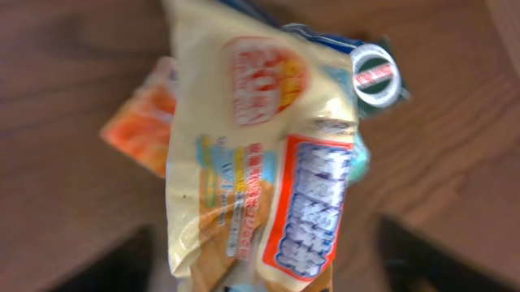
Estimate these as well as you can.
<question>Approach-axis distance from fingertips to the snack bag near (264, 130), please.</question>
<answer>0.052 metres</answer>
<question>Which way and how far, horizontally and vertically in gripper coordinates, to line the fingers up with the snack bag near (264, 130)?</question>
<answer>0.003 metres right; 0.023 metres up</answer>
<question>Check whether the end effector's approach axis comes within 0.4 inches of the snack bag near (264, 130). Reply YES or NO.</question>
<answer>NO</answer>
